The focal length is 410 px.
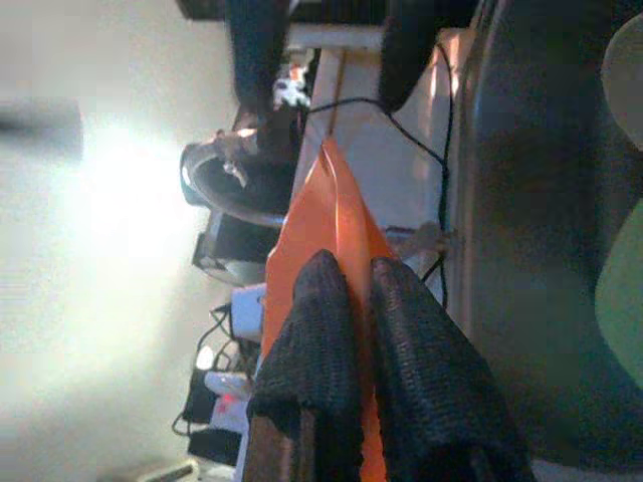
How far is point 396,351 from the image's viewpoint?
0.066m

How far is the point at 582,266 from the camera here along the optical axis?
1.587 feet

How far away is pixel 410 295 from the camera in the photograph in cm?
7.5

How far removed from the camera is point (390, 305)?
2.92 inches

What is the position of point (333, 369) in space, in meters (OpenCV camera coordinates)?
(0.001, 0.019, 0.062)

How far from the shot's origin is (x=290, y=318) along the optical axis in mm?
73

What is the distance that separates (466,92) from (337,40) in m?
0.232

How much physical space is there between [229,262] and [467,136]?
460 millimetres

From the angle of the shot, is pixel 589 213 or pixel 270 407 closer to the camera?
pixel 270 407

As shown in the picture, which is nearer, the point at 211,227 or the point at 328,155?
the point at 328,155

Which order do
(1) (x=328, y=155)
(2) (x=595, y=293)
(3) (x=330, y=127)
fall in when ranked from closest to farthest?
(1) (x=328, y=155) → (2) (x=595, y=293) → (3) (x=330, y=127)

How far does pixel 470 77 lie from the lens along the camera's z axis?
1.869 feet

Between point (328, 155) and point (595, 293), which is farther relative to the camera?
point (595, 293)

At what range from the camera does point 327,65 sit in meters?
0.710

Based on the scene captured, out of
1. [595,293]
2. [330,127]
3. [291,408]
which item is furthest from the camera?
[330,127]

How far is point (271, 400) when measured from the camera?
61 mm

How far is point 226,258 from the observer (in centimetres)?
74.7

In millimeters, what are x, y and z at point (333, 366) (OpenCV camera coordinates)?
(1, 19, 62)

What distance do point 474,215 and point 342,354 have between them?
0.500 metres

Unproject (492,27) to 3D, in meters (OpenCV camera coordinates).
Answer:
(0.202, -0.258, 0.484)

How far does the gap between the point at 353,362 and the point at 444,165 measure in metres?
0.621

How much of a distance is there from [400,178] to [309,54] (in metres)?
0.292
